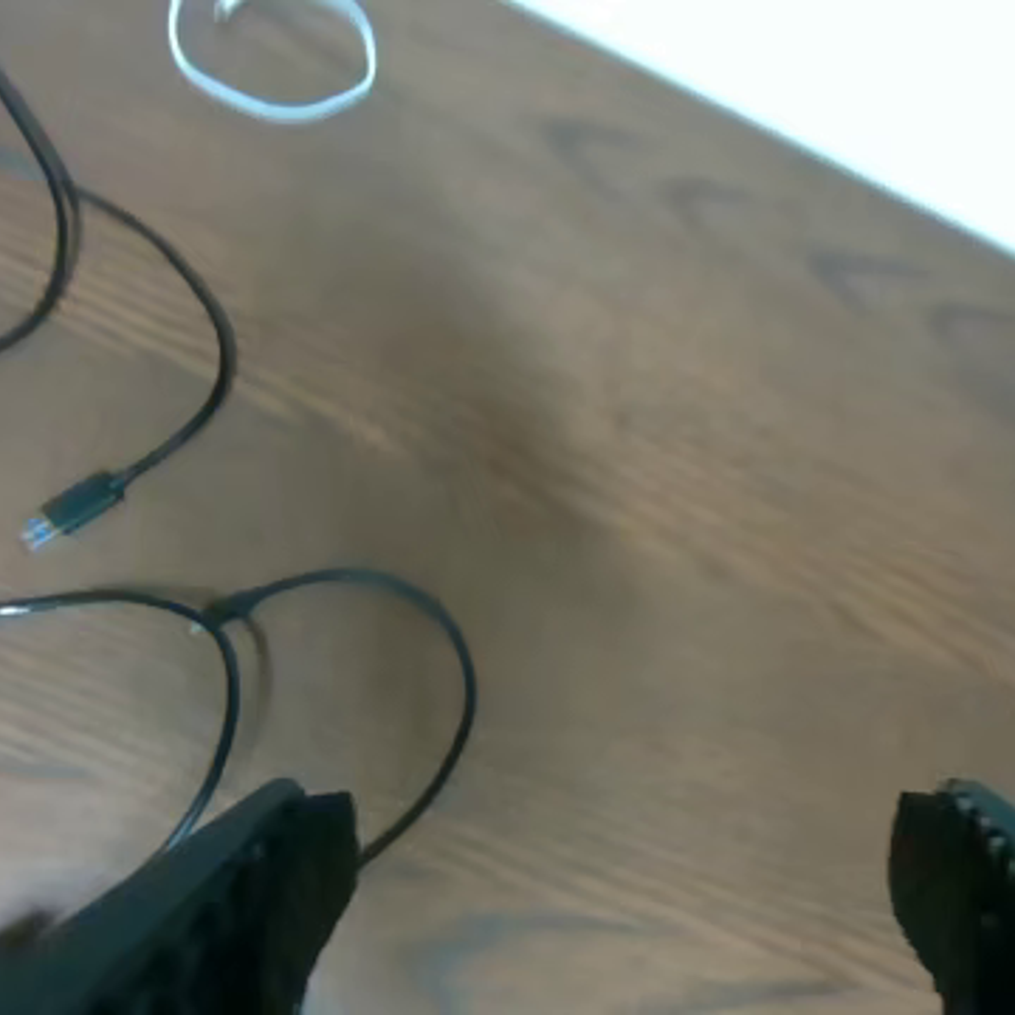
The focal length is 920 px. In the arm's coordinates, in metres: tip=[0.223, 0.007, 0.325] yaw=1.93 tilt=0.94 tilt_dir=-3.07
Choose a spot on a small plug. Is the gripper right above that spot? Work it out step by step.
Small plug: at (85, 503)
Going straight down, the gripper lands at: (327, 898)
Gap right in the image ≈ -0.125 m
Gap up in the image ≈ 0.156 m
Image right, in the arm's axes = (cos(yaw), sin(yaw)) = (cos(1.93), sin(1.93)) = (-0.352, 0.936)
Image up, in the arm's axes = (-sin(yaw), cos(yaw)) = (-0.936, -0.352)
Move = gap right × image right + gap up × image up = -0.125 × (-0.352, 0.936) + 0.156 × (-0.936, -0.352) = (-0.102, -0.172) m
New position = tip + move = (0.223, 0.007) + (-0.102, -0.172) = (0.121, -0.165) m
Distance to move = √((-0.102)² + (-0.172)²) = 0.200 m
Lined up (within 0.02 m)? 0.200 ≥ 0.02, so no
